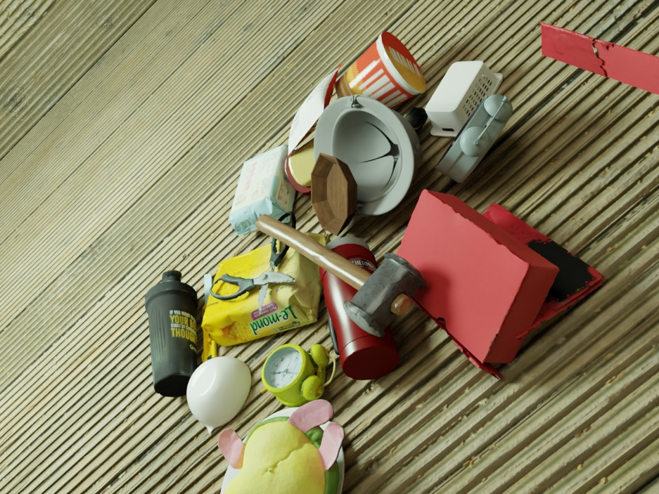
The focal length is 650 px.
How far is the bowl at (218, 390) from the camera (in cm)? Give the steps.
Opposite edges: (192, 414), (246, 364)
Real size across the view ≈ 11.6 cm
Apparent size = sqrt((246 - 192)^2 + (414 - 364)^2) = 74 px
Depth = focal length * real size / apparent size = 650 * 11.6 / 74 = 101.9 cm
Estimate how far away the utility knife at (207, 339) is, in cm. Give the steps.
Opposite edges: (210, 274), (209, 359)
Real size across the view ≈ 15.3 cm
Apparent size = sqrt((210 - 209)^2 + (359 - 274)^2) = 85 px
Depth = focal length * real size / apparent size = 650 * 15.3 / 85 = 117.0 cm
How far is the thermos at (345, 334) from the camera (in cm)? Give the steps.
Opposite edges: (339, 237), (373, 379)
Real size across the view ≈ 20.5 cm
Apparent size = sqrt((373 - 339)^2 + (379 - 237)^2) = 146 px
Depth = focal length * real size / apparent size = 650 * 20.5 / 146 = 91.3 cm
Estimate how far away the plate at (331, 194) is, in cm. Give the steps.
Opposite edges: (333, 156), (333, 234)
Real size across the view ≈ 12.4 cm
Apparent size = 234 - 156 = 78 px
Depth = focal length * real size / apparent size = 650 * 12.4 / 78 = 103.3 cm
